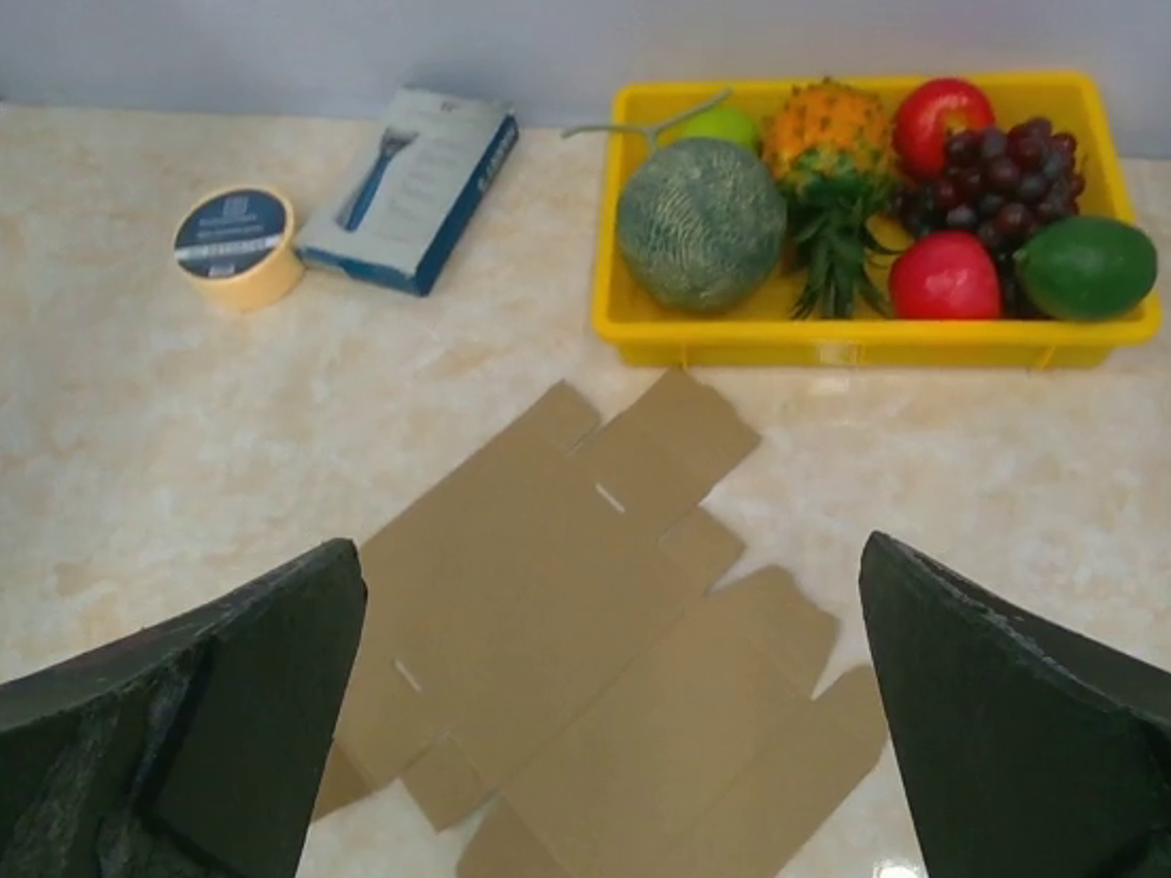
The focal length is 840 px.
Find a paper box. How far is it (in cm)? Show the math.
Pixel: (559, 668)
Opposite edges: (413, 506), (791, 852)
Size in pixels = √((791 − 413)² + (852 − 506)²) = 512 px
Physical size ≈ 32.8 cm
Distance from the camera = focal length × physical size / size in pixels = 840 × 32.8 / 512 = 53.8 cm
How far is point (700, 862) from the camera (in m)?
0.468
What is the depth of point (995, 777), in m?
0.097
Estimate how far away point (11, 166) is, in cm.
78.8
